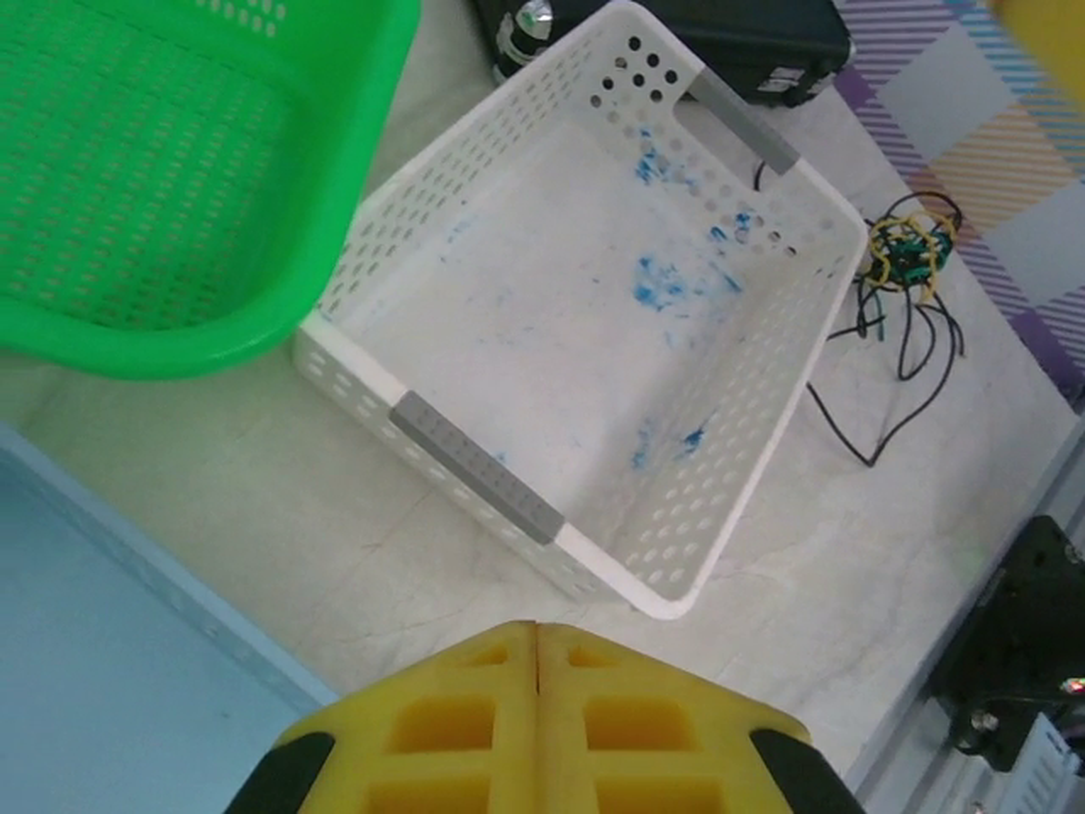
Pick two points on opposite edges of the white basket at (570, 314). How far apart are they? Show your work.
Actual span: about 21.2 cm
Edges: (425, 151), (776, 445)
Span in the image = sqrt((776 - 425)^2 + (445 - 151)^2) = 458 px
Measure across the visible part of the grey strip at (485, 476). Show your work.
Actual span: about 7.9 cm
Edges: (398, 403), (555, 535)
Span in the image = sqrt((555 - 398)^2 + (535 - 403)^2) = 205 px
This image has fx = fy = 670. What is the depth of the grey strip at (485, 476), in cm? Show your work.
Distance = focal length * actual span / span in the image = 670 * 7.9 / 205 = 25.8 cm
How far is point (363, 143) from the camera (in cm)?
26.8
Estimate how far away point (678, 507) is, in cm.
34.1
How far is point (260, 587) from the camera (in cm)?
28.6
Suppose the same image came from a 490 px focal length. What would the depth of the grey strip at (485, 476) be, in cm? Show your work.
Distance = focal length * actual span / span in the image = 490 * 7.9 / 205 = 18.9 cm
